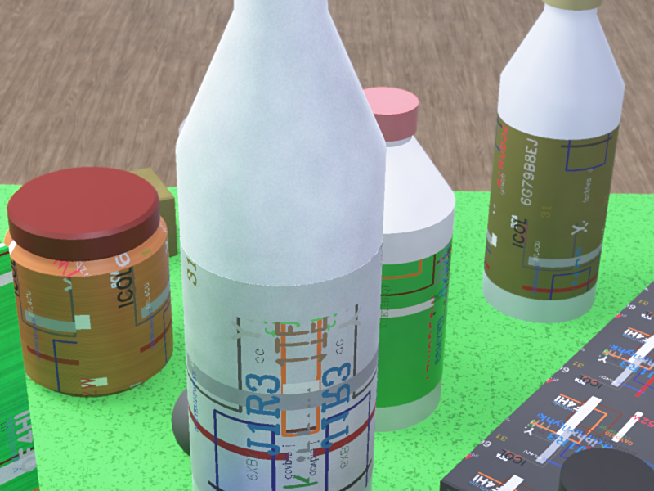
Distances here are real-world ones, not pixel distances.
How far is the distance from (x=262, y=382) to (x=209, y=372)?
0.023 meters

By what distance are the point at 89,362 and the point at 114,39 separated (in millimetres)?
2713

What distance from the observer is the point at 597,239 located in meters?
0.686

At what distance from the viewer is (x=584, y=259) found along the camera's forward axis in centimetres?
68.6

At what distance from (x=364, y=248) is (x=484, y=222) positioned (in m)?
0.353

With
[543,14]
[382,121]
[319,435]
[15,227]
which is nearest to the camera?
[319,435]

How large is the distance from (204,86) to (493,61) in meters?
2.767

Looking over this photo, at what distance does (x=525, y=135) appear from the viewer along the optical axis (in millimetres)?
651

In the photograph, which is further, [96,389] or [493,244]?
[493,244]

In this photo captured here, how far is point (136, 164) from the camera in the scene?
262.7cm

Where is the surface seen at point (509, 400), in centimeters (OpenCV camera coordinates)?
(9.2, 7.8, 63.9)

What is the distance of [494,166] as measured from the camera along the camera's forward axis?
0.682 m

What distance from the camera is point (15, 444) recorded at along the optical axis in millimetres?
479

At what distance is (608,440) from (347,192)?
0.169 meters

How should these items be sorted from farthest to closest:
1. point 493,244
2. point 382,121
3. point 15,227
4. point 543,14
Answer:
point 493,244 → point 543,14 → point 15,227 → point 382,121

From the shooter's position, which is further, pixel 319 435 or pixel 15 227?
pixel 15 227

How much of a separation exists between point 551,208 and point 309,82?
27.0cm

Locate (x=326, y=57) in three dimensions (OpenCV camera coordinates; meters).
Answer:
(0.000, -0.063, 0.430)

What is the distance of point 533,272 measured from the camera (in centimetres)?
68.6

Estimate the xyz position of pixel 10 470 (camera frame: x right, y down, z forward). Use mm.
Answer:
(-120, 85, 482)

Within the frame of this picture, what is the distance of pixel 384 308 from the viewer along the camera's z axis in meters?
0.580

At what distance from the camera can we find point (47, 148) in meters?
2.687

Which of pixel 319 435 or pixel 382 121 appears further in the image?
pixel 382 121
